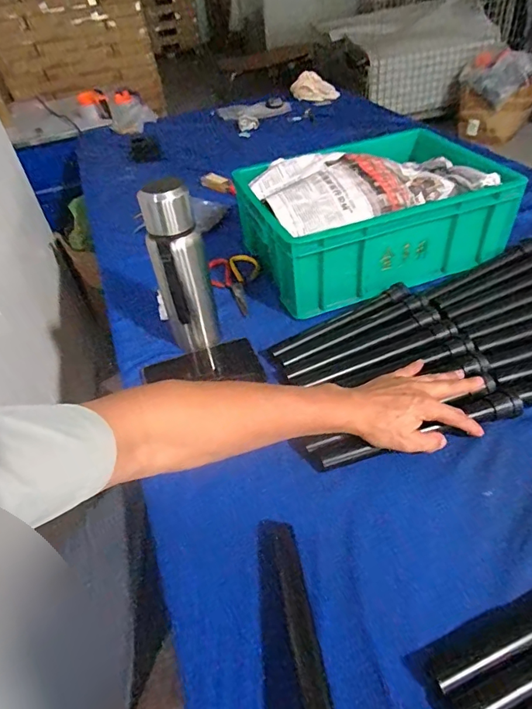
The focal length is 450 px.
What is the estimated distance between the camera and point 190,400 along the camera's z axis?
0.393 metres

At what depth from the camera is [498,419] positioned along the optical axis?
526 mm

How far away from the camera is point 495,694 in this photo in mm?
337

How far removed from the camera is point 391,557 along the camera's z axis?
0.439 meters

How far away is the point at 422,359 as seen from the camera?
0.593 metres

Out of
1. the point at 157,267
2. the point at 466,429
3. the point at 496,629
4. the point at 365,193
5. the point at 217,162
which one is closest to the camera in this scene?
the point at 496,629

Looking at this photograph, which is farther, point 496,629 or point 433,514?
point 433,514

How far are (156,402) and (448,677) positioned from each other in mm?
316

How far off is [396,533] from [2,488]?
14.30 inches

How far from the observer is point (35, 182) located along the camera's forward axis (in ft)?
5.286

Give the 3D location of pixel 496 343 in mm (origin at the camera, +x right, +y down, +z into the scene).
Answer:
(312, -14, 605)

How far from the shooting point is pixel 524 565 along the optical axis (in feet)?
1.363

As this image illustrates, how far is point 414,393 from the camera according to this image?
0.490 meters

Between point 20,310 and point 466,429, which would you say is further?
point 20,310

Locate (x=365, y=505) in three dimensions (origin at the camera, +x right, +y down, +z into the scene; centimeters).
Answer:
(10.6, 16.1, 47.7)

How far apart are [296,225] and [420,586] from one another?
489mm

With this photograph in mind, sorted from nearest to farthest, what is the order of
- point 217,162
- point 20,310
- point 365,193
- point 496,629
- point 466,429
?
point 496,629 < point 466,429 < point 365,193 < point 20,310 < point 217,162

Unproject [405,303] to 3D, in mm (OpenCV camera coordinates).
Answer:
(211, -77, 675)

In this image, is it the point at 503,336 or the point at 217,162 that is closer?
the point at 503,336

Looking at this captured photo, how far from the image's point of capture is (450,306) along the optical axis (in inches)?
26.27

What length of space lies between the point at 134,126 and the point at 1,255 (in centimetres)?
61.7

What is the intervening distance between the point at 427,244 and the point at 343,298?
15.5 cm

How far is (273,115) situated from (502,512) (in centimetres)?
138.2
